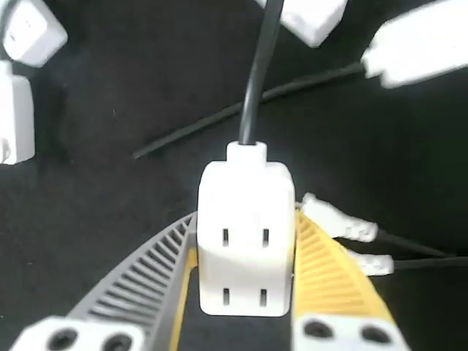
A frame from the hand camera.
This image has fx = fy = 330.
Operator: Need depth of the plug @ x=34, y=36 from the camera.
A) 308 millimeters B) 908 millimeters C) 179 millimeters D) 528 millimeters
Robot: C)
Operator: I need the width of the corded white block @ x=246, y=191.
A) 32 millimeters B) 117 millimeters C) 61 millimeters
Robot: A)
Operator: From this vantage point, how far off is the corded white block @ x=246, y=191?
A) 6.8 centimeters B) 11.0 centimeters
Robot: B)
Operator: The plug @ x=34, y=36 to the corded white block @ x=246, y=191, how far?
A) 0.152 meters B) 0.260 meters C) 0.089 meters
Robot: A)
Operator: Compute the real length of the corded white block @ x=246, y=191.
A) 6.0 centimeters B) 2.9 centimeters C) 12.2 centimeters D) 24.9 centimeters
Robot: A)
